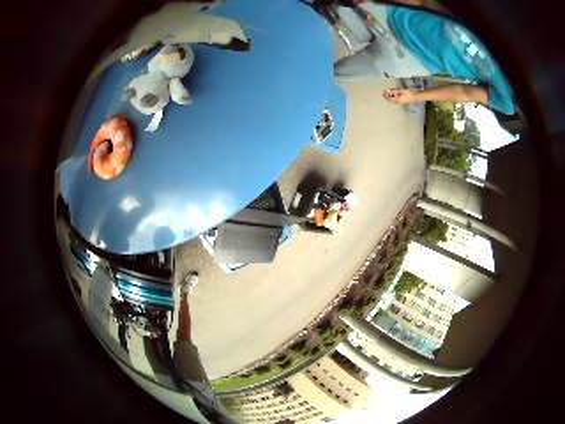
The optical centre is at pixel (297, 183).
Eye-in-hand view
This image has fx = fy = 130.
Input: Judging by depth only, is the surface at (237, 143) nearer to the viewer than the surface at (354, 135)? Yes or no?
Output: Yes
Input: In this picture, how far from the camera is the surface at (362, 92), in feet? Leave out the unit.
Output: 4.6
Input: Estimate depth: the surface at (295, 159). (Unit: feet) Leave out the unit.
Output: 3.7
Input: How distant is the surface at (237, 143) from the surface at (281, 253), in feet? Leave out the unit.
Output: 4.5
Input: What's the range from the camera to the surface at (318, 292), in feet? Leave out the unit.
Output: 7.6
Input: So how far away from us is the surface at (228, 204) in this picture, in feet? Leave out the unit.
Output: 0.9
Input: The surface at (281, 253) is how far from the camera, in feet? Leave out the unit.
Output: 4.6
